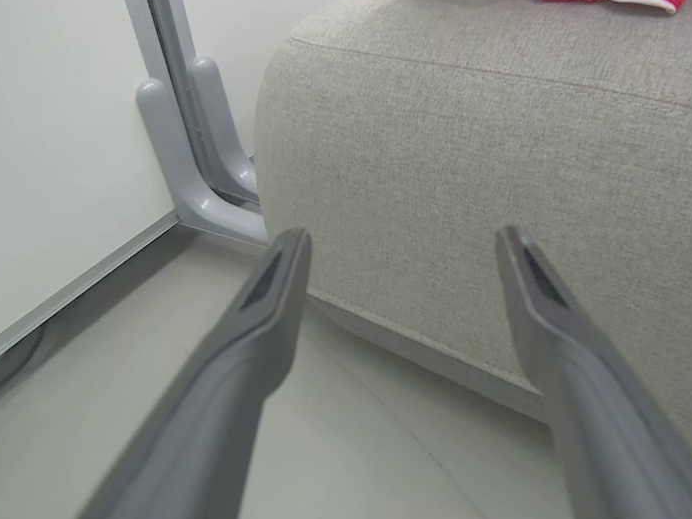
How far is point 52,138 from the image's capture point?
50.3 cm

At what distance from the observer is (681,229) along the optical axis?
22.3 centimetres

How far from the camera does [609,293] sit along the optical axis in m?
0.265

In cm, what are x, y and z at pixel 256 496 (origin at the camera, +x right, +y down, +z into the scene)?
(-7.5, 20.3, 45.7)

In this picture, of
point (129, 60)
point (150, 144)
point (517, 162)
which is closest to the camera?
point (517, 162)

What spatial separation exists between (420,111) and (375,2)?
118 mm

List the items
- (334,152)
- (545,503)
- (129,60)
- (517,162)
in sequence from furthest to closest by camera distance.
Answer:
(129,60)
(545,503)
(334,152)
(517,162)

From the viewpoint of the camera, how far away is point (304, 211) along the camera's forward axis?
0.399m

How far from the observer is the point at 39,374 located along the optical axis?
589 mm

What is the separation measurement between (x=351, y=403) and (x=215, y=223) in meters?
0.291

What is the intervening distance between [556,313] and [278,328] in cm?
4.7

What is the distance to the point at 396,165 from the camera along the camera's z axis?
0.313 metres

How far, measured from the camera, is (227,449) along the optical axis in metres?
0.072

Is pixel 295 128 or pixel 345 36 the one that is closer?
pixel 345 36

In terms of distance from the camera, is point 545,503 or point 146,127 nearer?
point 545,503

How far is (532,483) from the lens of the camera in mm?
426

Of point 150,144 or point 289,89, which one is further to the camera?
point 150,144

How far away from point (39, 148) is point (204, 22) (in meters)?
0.243

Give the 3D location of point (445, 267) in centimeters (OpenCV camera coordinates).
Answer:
(6.9, 0.5, 33.4)

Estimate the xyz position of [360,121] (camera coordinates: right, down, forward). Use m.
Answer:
(0.010, -0.092, 0.319)

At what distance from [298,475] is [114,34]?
1.546 feet

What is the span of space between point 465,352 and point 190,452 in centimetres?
33.2

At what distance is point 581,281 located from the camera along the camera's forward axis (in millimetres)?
272
